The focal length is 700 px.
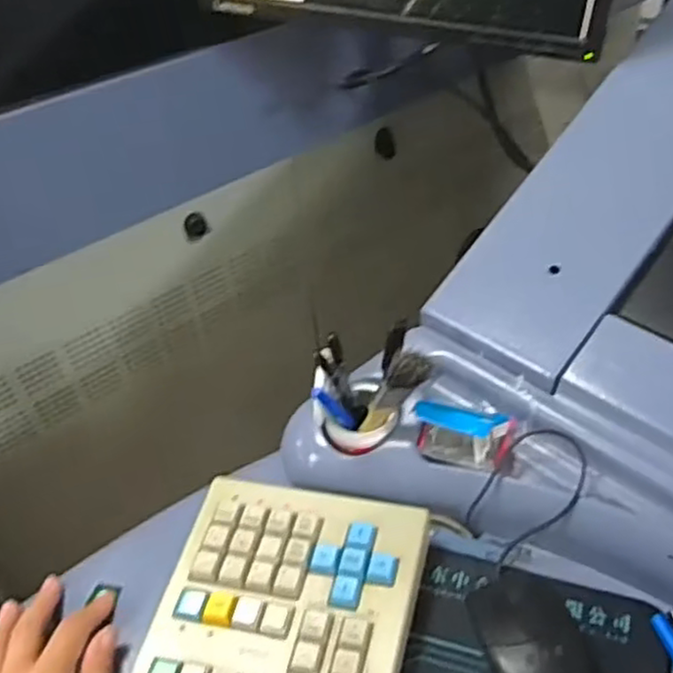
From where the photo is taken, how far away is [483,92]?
82.8cm

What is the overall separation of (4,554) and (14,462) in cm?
13.3

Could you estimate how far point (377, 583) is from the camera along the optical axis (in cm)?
43.8

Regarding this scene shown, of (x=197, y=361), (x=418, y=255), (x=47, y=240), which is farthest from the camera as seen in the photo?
(x=418, y=255)

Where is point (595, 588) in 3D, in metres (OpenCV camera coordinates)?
(0.176, 0.170, 0.450)

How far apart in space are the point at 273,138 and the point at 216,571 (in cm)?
55.7

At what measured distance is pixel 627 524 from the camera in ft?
1.441

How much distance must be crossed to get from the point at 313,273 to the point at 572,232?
0.638m

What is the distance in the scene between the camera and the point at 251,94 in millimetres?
814

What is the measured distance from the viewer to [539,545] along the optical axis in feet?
1.559

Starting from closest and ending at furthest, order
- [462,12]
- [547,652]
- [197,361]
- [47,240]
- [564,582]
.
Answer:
[547,652] < [564,582] < [462,12] < [47,240] < [197,361]

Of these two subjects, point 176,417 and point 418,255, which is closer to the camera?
point 176,417

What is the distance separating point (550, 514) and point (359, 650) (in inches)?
6.10

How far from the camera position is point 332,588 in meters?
0.439

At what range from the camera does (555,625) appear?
40.9cm

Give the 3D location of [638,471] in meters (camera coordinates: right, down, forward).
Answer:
(0.201, 0.089, 0.442)

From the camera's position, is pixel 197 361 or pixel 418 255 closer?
pixel 197 361

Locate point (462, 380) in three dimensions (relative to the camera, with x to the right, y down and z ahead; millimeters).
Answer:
(97, 34, 526)

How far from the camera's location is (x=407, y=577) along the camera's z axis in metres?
0.442

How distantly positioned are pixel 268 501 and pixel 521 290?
0.820ft

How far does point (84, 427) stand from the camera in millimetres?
970

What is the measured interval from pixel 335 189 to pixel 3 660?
79.6 cm

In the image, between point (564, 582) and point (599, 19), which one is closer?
point (564, 582)
